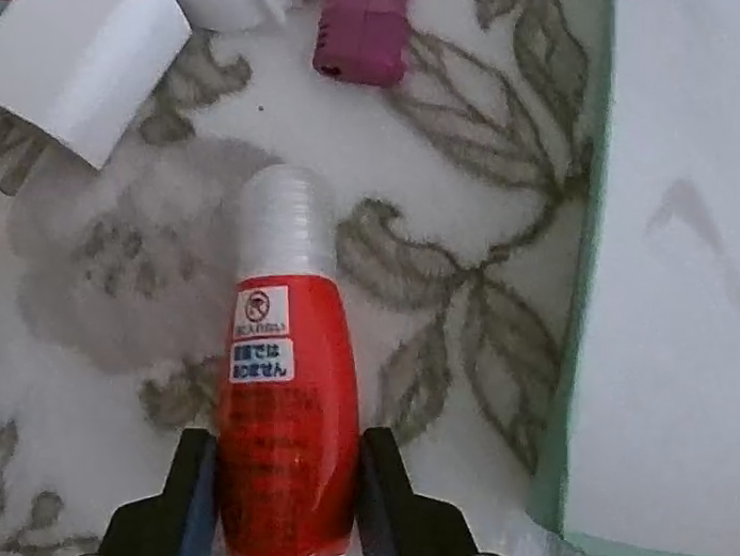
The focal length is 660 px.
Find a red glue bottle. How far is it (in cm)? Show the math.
Position in the image: (289, 379)
Endpoints: (225, 366), (354, 368)
Span in the image = sqrt((354 - 225)^2 + (368 - 366)^2) = 129 px
Actual span: about 2.4 cm
Distance = focal length * actual span / span in the image = 660 * 2.4 / 129 = 12.3 cm
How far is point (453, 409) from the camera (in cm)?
12.8
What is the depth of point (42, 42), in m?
0.138
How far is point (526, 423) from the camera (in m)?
0.124
